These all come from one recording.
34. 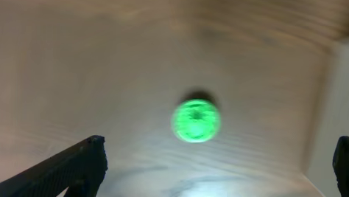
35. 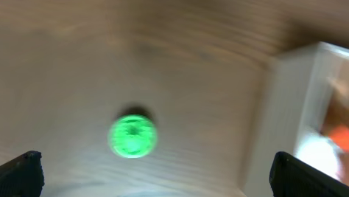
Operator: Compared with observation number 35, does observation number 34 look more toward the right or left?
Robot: left
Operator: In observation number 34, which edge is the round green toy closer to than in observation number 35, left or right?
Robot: right
